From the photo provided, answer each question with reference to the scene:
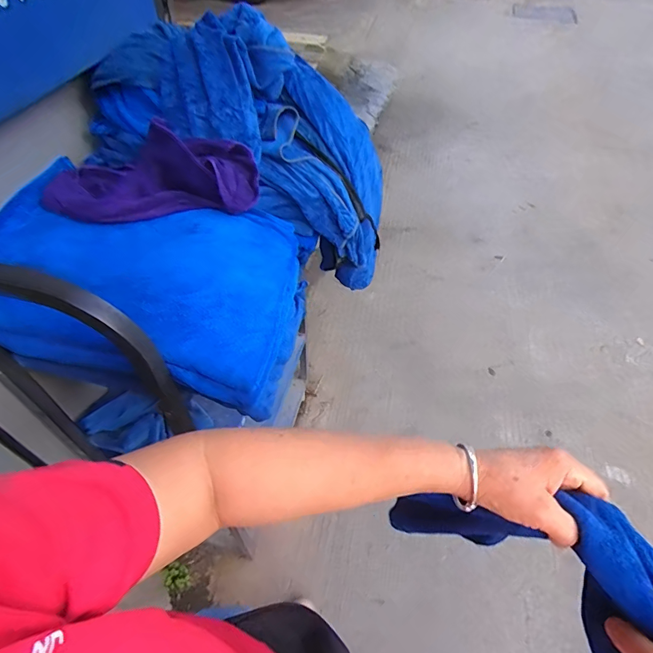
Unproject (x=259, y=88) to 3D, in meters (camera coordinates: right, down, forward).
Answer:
(-0.111, -0.394, 0.697)

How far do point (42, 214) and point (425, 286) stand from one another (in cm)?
174.4

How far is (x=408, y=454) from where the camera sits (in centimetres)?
34.5

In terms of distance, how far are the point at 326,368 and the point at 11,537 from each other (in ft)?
4.949

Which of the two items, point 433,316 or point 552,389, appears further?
point 433,316

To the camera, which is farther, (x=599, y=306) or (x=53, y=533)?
(x=599, y=306)

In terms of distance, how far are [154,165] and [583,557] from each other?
0.713 m

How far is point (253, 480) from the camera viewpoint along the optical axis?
0.335m

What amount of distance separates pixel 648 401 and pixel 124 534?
2.005m

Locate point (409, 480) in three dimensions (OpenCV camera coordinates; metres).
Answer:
(0.067, 0.125, 0.341)

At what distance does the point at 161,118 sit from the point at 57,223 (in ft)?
0.795

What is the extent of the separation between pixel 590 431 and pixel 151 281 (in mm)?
1646

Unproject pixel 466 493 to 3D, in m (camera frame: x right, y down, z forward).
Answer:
(0.111, 0.133, 0.335)

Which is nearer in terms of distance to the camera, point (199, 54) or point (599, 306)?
point (199, 54)

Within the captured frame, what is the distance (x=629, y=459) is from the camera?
1523 mm

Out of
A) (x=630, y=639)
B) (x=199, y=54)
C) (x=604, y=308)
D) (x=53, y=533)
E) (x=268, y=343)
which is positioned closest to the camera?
(x=53, y=533)

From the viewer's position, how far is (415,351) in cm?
177.0

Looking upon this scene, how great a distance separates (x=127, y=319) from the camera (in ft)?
1.525

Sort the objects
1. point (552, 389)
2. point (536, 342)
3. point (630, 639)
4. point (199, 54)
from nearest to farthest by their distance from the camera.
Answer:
point (630, 639)
point (199, 54)
point (552, 389)
point (536, 342)

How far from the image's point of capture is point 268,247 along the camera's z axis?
0.660 m

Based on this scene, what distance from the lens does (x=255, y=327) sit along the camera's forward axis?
0.571 m

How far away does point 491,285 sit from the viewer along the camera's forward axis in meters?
2.096

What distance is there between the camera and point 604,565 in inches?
11.65
